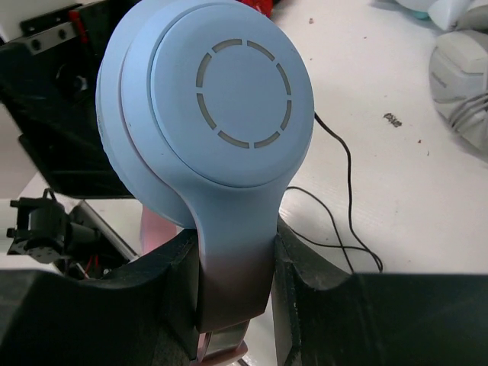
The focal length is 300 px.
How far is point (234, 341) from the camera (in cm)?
13.2
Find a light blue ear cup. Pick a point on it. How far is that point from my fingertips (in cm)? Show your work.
Where the fingertips would meet: at (238, 219), depth ≈ 14.9 cm
Light blue ear cup: at (206, 97), depth ≈ 9.4 cm
Forward = object depth − fingertip depth = 9.4 − 14.9 = -5.5 cm
Right of the fingertips ≈ -0.8 cm
Down from the fingertips ≈ -4.5 cm
Distance = √(forward² + right² + down²) = √((-5.5)² + (-0.8)² + (-4.5)²) = 7.2 cm
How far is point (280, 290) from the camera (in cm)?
9.8
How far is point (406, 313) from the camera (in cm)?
3.1
